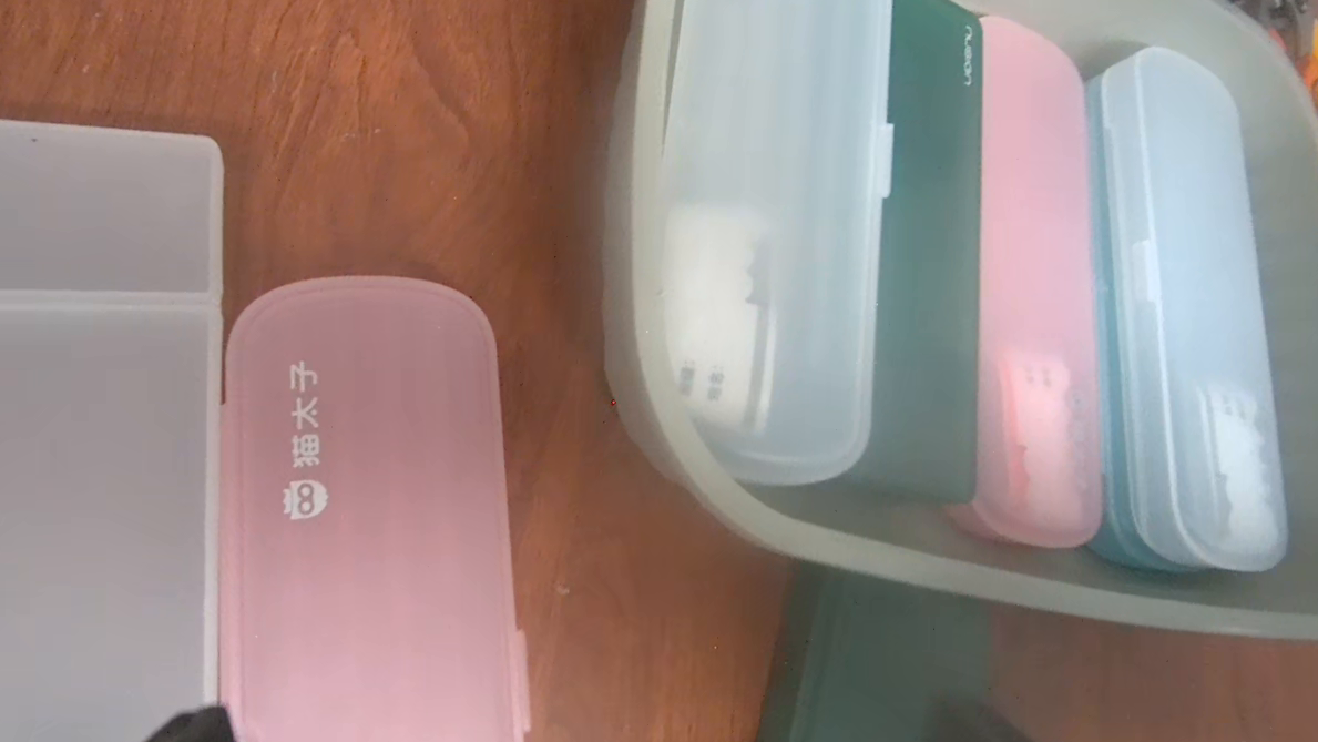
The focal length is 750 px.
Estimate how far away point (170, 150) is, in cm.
19.4
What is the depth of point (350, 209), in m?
0.23
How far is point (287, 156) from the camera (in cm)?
22.8
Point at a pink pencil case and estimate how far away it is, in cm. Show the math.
Position in the image: (370, 641)
Edges: (220, 615), (513, 615)
Apparent span = 513 - 220 = 293 px
Actual span: about 7.6 cm
Depth = focal length * actual span / apparent span = 750 * 7.6 / 293 = 19.5 cm
